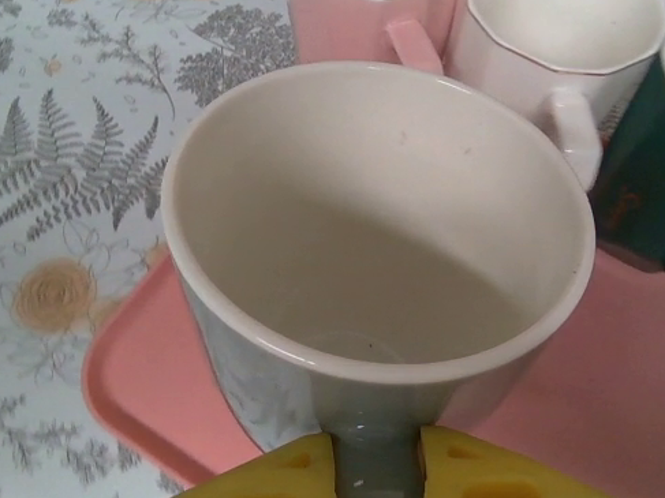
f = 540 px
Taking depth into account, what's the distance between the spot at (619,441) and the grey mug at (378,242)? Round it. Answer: roughly 17 cm
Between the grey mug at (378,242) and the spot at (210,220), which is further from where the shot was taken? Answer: The grey mug at (378,242) is further away.
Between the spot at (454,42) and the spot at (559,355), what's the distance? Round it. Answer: I get 16 cm.
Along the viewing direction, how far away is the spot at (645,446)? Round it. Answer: About 24 cm from the camera.
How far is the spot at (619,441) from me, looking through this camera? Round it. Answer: The depth is 24 cm.
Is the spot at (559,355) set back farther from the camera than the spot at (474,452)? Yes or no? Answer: Yes.
